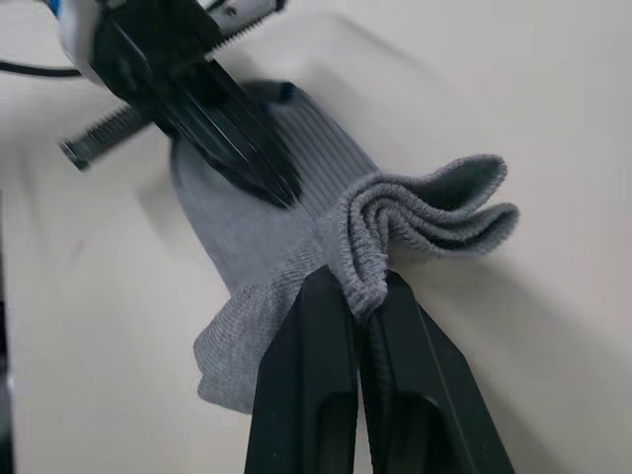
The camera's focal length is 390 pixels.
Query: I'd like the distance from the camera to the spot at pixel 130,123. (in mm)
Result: 180 millimetres.
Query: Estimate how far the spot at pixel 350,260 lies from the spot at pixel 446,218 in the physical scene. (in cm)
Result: My estimate is 2.9 centimetres.
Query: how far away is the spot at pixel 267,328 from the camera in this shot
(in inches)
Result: About 4.6 inches from the camera.
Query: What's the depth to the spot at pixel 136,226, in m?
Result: That's 0.215 metres.
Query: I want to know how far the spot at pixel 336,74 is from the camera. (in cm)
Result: Its depth is about 23.9 centimetres.
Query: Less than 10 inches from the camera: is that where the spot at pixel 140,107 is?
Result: yes
